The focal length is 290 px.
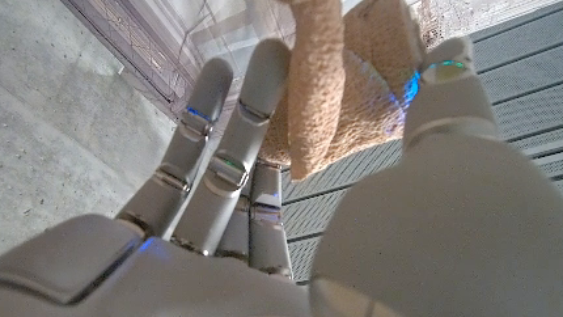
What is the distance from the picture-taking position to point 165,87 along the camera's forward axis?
2.829 feet

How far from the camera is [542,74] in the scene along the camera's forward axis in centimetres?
149.5

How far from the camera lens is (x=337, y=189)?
1.49 m

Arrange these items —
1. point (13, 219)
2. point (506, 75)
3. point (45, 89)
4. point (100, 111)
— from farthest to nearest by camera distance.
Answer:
point (506, 75) → point (100, 111) → point (45, 89) → point (13, 219)

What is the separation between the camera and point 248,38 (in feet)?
2.40

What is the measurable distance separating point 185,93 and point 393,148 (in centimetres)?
106.0

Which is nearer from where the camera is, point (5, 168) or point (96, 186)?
point (5, 168)

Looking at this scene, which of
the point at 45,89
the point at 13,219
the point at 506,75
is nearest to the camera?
the point at 13,219

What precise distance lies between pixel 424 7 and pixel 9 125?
0.92 m

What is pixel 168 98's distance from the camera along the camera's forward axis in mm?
895

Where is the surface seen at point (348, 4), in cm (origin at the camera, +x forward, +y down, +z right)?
(67.5, -29.8, 13.8)

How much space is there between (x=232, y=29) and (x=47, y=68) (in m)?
0.45

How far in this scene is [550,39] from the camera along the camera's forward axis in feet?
5.15

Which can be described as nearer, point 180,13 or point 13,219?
point 13,219

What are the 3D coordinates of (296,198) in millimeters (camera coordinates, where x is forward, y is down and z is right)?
(1536, 199, 73)

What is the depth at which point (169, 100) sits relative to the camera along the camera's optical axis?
2.951ft

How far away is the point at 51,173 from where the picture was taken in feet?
1.96

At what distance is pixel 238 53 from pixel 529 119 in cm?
133.5

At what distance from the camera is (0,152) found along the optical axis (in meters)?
0.51

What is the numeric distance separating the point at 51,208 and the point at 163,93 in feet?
1.43

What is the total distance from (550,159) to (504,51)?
57.7 centimetres

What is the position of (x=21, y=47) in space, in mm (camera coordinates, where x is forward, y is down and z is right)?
(617, -228, -581)

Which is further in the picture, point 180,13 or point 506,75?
point 506,75
